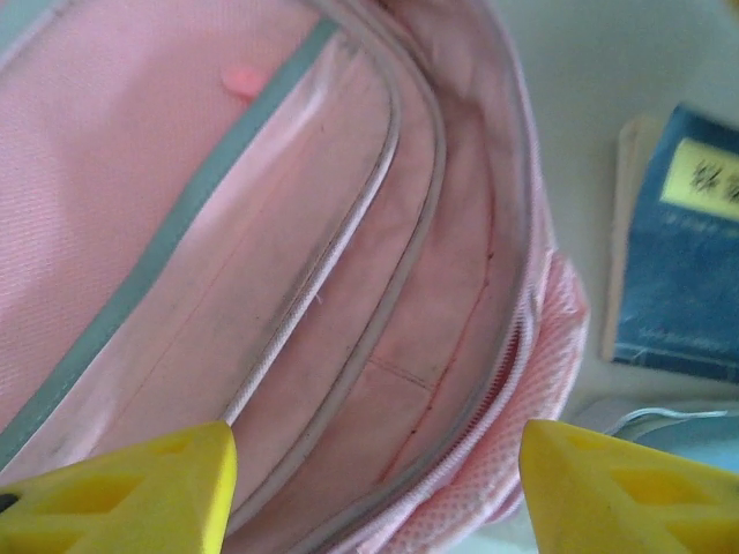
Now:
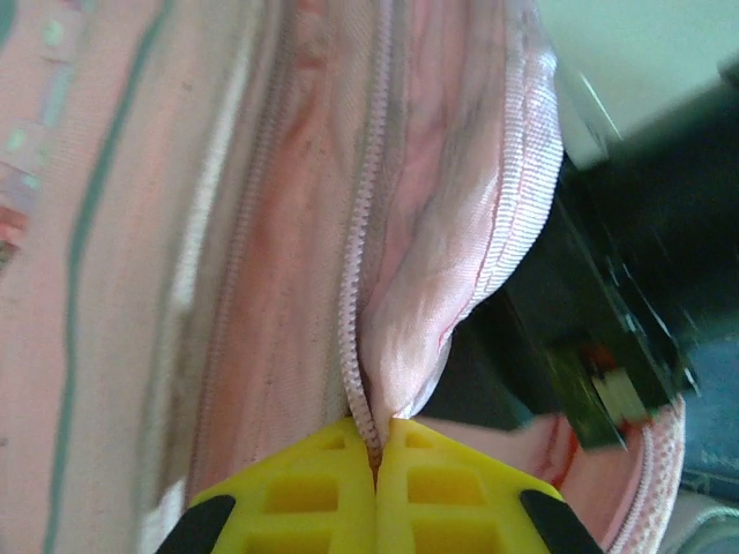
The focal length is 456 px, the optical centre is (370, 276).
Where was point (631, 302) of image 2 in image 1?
moved
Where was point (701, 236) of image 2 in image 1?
moved
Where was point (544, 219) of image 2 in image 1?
moved
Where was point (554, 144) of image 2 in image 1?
moved
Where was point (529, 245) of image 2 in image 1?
moved
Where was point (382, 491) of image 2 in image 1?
on the gripper
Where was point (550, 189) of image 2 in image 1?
moved
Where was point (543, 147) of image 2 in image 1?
moved
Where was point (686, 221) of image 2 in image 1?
moved
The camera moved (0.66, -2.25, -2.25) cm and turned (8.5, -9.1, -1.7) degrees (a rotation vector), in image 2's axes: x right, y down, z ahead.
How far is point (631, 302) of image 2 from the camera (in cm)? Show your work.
In image 1: it moved, so can't triangulate
Estimated depth ≈ 9.2 cm
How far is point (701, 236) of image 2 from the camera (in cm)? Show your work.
In image 1: it moved, so can't triangulate
Estimated depth ≈ 9.0 cm
